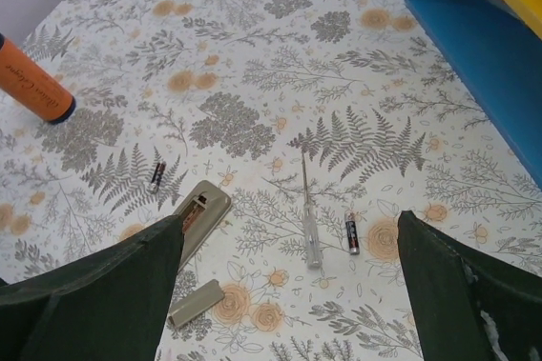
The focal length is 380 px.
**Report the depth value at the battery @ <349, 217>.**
It's 392 mm away.

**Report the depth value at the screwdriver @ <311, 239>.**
It's 387 mm away.

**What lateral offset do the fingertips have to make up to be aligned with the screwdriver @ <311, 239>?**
Close to 19 mm to the right.

